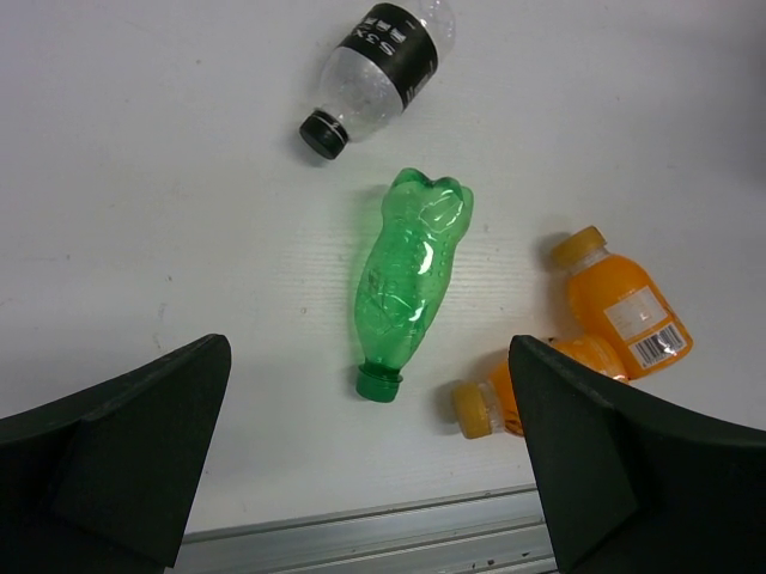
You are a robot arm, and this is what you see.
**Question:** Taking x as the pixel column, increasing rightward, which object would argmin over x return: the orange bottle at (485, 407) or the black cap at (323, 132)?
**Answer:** the black cap

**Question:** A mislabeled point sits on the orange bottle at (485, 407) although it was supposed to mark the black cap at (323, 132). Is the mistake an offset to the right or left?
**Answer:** right

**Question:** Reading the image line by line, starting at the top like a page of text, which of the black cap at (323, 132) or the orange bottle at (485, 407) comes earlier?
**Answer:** the black cap

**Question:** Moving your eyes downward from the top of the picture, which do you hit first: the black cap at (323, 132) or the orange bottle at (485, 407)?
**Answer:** the black cap

